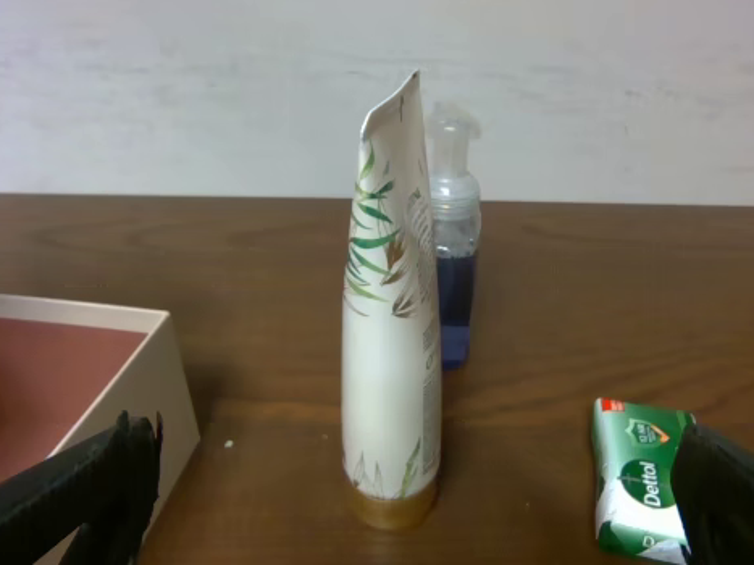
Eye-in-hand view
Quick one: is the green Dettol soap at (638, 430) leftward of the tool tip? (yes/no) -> no
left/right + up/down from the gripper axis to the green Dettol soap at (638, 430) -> Right 124 mm and down 130 mm.
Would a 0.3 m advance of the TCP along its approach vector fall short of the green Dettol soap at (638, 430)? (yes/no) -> no
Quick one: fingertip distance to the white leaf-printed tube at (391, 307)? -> Roughly 107 mm.
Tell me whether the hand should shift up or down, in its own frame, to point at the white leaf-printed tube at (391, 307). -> Down.
